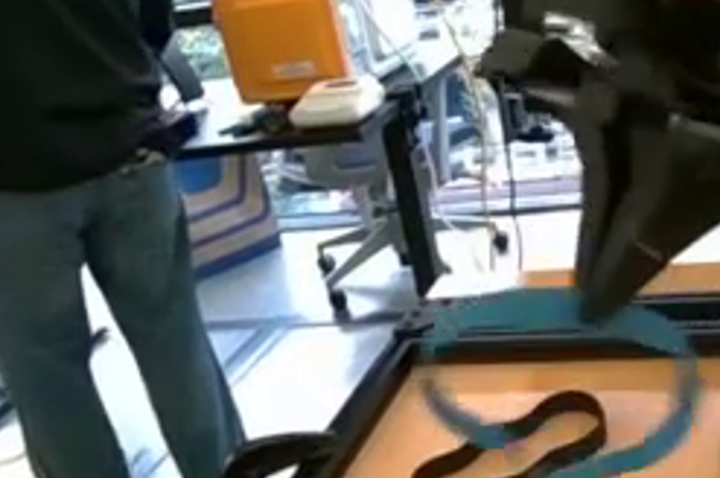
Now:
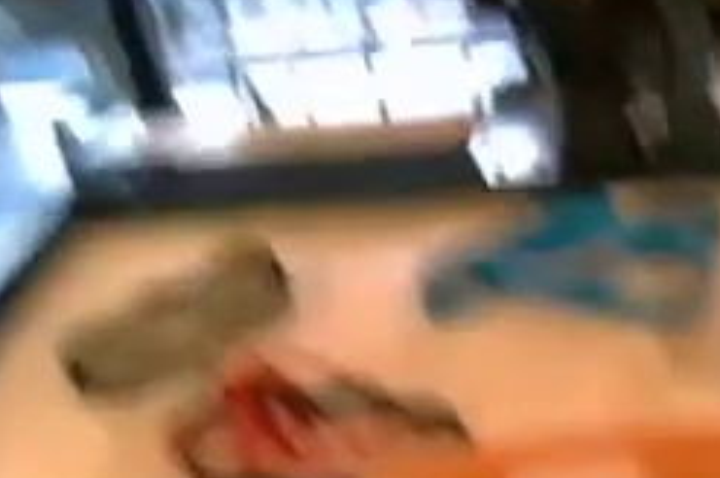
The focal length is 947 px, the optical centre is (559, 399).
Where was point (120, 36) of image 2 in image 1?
[396, 188]
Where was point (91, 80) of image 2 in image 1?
[360, 221]
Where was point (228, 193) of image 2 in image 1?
[543, 338]
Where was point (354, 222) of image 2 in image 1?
[658, 369]
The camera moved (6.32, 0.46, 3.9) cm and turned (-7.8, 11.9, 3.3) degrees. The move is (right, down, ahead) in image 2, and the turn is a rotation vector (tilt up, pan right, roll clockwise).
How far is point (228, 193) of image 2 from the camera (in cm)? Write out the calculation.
Same point in image 1: (543, 338)
Lens distortion: small
With the camera's turn undone = (543, 338) rotated by (7.8, -11.9, -3.3) degrees = (333, 210)
Disparity in x = 333 - 228 = 105 px
Pixels from centre = 333 - 559 = -226 px
Depth = (focal length × move right - pixels from centre × move ahead) / disparity = (947 × 6.32 - (-226) × 3.9) / 105 = (5985.04 - (-881.4)) / 105 = 6866.44 / 105 = 65.4 cm
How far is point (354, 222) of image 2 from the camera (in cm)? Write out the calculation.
Same point in image 1: (658, 369)
Lens distortion: small
With the camera's turn undone = (658, 369) rotated by (7.8, -11.9, -3.3) degrees = (455, 238)
Disparity in x = 455 - 354 = 101 px
Pixels from centre = 455 - 559 = -104 px
Depth = (focal length × move right - pixels from centre × move ahead) / disparity = (947 × 6.32 - (-104) × 3.9) / 101 = (5985.04 - (-405.6)) / 101 = 6390.64 / 101 = 63.3 cm
